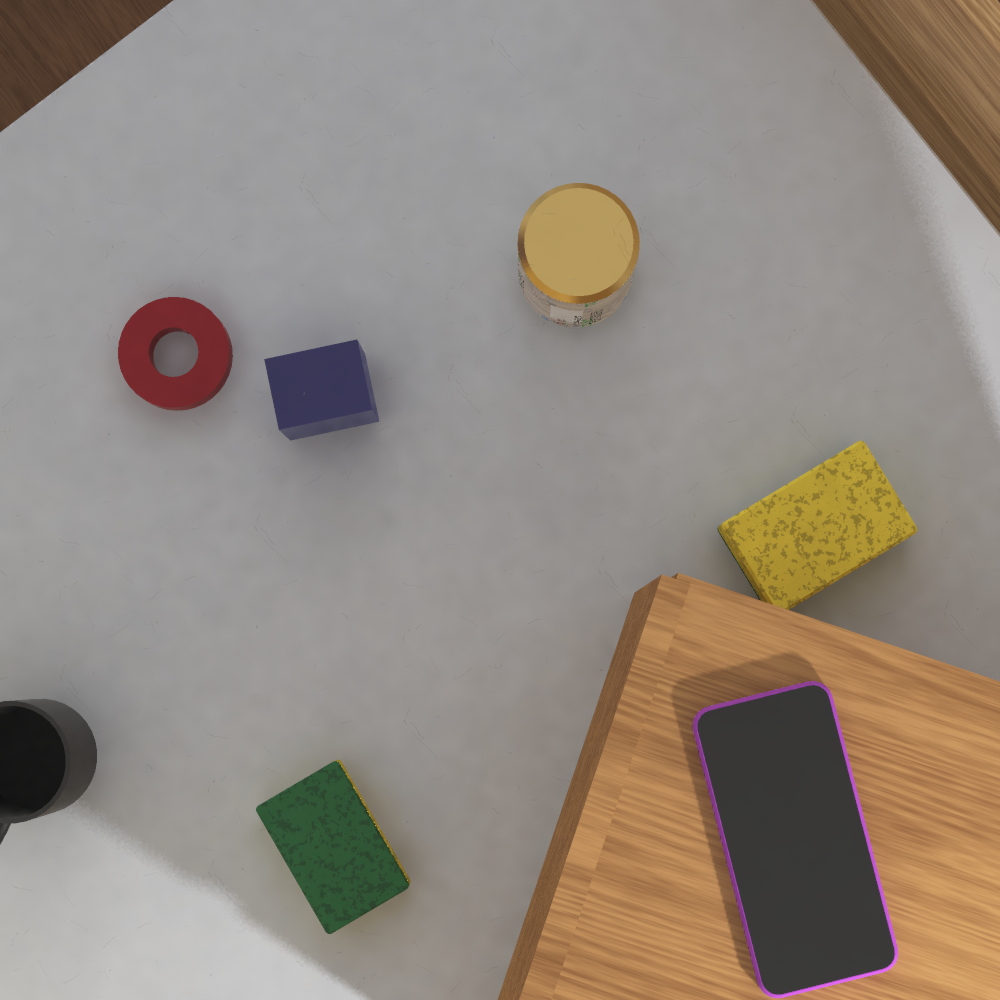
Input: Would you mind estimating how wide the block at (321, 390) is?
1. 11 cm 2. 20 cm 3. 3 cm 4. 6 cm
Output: 4
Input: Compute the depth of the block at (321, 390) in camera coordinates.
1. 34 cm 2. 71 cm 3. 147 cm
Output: 3
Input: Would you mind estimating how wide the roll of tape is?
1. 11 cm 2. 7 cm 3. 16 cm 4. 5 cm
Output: 2
